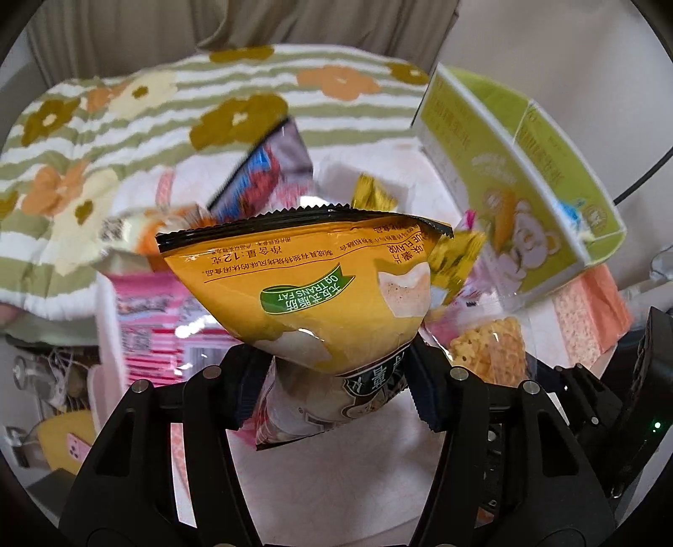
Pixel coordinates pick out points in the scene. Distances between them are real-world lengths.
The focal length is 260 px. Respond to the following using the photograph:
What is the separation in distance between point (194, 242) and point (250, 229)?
20 millimetres

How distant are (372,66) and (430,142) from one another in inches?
33.39

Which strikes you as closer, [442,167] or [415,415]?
[415,415]

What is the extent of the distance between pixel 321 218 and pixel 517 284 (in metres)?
0.243

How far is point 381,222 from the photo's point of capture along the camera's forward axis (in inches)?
3.85

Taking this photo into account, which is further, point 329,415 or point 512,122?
point 512,122

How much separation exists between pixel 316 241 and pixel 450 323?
0.181 meters

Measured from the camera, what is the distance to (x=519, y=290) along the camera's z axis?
0.223 meters

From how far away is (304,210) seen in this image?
9.0 cm

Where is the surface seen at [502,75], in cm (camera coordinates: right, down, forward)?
(72.6, -79.4, 72.5)

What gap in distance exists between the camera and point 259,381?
0.083 m

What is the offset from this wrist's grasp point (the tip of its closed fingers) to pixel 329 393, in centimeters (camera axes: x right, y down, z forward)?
(-0.2, 1.1, -5.3)

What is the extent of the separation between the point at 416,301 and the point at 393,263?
1.6cm

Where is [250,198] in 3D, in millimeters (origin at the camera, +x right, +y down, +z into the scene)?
(-59, -41, 168)

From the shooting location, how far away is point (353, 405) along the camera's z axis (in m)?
0.080

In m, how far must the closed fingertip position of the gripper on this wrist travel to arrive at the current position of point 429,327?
0.125

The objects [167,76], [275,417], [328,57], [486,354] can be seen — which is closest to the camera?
[275,417]

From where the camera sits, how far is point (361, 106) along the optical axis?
0.710 m

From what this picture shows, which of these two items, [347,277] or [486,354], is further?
[486,354]

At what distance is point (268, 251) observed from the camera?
0.082 m

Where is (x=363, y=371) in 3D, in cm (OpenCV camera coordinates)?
(0.9, 3.6, 7.5)

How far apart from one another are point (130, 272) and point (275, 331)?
0.127 metres

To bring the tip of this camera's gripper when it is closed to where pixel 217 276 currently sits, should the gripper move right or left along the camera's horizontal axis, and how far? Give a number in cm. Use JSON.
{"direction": "left", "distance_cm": 3.7}

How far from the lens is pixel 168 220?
14.7 cm

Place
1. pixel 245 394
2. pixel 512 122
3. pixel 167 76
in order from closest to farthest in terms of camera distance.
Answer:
pixel 245 394
pixel 512 122
pixel 167 76

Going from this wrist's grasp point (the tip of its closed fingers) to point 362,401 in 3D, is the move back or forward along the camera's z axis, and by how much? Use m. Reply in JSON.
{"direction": "back", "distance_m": 0.049}

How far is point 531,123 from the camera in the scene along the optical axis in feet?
1.097
